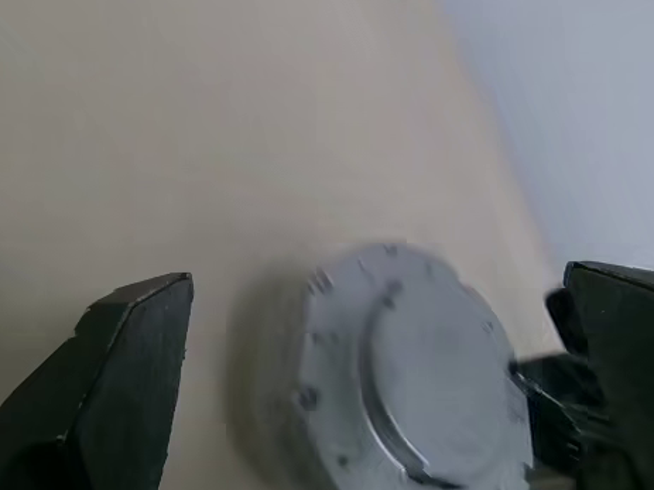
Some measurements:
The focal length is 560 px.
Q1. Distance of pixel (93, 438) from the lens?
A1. 63 millimetres.

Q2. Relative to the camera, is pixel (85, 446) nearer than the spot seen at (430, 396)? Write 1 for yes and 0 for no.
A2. 1

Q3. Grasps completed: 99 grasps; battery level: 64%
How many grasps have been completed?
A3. A total of 99 grasps have been completed.

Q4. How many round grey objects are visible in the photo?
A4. One round object

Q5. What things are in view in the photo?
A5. A round grey object with small marks around its rim, black gripper fingers and a pale beige surface are in view.

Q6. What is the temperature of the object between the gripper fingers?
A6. The temperature of the object cannot be determined from the photo.

